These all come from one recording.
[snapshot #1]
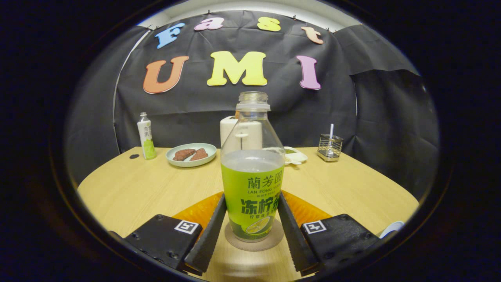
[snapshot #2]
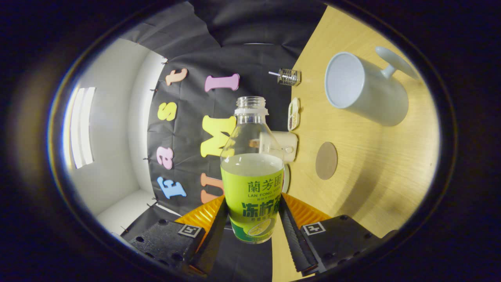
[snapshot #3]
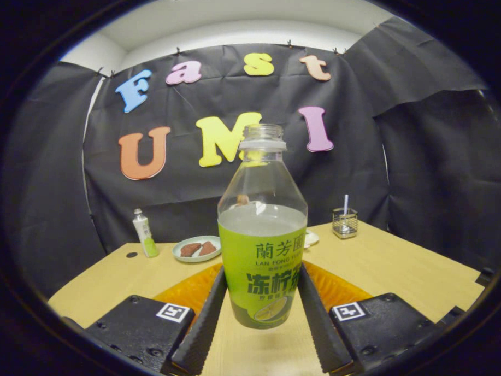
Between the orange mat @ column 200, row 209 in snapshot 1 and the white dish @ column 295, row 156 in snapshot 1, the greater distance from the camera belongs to the white dish.
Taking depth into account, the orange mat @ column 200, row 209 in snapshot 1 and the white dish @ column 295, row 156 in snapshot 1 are 40 cm apart.
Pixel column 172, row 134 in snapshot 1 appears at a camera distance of 58 cm.
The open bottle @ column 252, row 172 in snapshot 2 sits 9 cm from the camera.
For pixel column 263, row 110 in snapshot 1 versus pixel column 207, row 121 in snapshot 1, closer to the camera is pixel column 263, row 110 in snapshot 1.
